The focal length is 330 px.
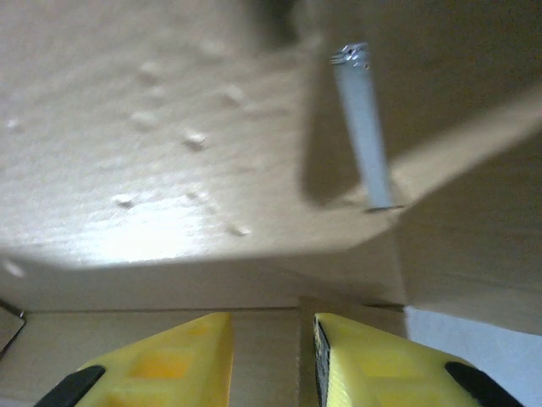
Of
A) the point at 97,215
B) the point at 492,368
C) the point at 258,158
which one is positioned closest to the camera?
the point at 258,158

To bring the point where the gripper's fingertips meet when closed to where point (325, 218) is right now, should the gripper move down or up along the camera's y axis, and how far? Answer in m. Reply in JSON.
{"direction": "up", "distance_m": 0.032}

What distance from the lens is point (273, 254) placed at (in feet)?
0.334

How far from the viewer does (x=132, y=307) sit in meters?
0.153

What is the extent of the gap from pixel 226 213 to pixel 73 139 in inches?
1.53

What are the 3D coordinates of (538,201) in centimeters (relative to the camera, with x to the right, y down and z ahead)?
(5.5, -0.1, 6.7)

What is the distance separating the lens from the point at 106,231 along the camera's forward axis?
0.333ft

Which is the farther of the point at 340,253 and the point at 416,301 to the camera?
the point at 416,301

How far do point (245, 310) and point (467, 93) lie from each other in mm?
113

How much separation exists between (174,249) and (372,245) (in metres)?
0.060

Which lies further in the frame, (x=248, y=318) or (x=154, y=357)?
(x=248, y=318)

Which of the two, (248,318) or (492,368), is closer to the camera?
(248,318)

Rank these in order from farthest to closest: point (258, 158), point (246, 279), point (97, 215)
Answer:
point (246, 279)
point (97, 215)
point (258, 158)

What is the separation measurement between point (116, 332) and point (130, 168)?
0.358 ft

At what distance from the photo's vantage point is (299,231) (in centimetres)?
9.0

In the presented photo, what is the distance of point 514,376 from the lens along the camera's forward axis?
219 mm

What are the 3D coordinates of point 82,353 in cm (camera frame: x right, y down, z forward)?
(-8.7, 7.0, 15.5)

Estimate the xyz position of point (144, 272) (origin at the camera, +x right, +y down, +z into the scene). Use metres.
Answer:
(-0.045, 0.025, 0.121)

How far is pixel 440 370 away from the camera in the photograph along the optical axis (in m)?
0.061

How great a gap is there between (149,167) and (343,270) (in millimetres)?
65

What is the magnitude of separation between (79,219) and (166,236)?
26 mm

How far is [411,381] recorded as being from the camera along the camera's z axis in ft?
0.194

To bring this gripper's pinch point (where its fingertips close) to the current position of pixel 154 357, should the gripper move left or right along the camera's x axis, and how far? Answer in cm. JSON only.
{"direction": "left", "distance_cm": 2.6}

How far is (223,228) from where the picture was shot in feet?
0.306

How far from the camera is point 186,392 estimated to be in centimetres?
5.7

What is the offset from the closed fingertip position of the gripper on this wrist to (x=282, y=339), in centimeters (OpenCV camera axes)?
(0.4, 1.7, 3.5)

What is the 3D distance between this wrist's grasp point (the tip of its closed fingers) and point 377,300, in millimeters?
46
